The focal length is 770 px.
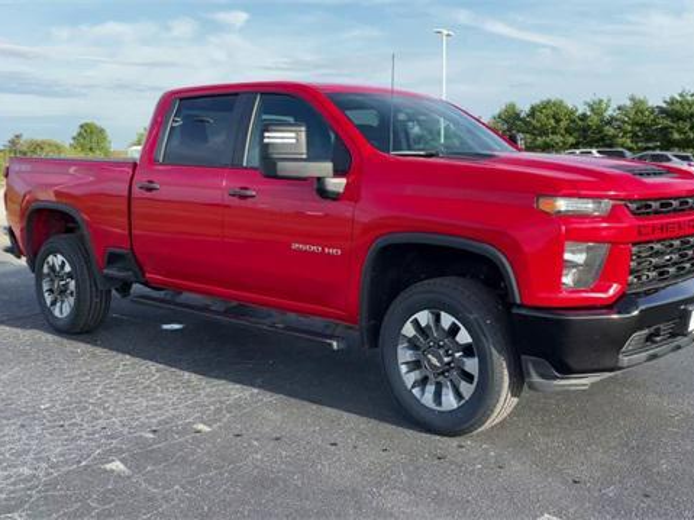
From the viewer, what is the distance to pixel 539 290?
3660 mm

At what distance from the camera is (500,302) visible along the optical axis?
398 centimetres

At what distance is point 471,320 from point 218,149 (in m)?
2.23

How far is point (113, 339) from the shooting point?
20.6 ft

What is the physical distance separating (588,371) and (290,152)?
6.31ft

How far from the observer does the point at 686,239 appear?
13.6 ft

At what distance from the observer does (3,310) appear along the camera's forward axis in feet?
24.2

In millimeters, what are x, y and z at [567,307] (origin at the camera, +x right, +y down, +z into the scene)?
(1057, 229, 3682)

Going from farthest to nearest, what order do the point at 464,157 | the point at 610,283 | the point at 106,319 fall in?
the point at 106,319 > the point at 464,157 > the point at 610,283

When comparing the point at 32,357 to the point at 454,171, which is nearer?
the point at 454,171

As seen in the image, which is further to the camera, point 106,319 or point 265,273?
point 106,319

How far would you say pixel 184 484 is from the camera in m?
3.56

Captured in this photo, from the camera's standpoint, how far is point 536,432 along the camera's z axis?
163 inches

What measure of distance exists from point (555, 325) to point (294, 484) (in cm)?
143

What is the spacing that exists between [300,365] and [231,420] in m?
1.13

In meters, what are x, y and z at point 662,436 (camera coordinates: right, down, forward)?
(1.68, 0.94, 4.07)

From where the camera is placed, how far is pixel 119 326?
6.70m

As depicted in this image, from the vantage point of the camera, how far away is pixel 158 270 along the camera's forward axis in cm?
564

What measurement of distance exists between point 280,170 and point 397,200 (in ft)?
2.30

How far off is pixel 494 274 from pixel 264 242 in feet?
4.75

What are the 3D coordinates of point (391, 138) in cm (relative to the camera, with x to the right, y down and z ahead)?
(27, -72, 460)

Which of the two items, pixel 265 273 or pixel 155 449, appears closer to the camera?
pixel 155 449

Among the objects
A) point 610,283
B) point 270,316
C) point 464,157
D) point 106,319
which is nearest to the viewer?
point 610,283
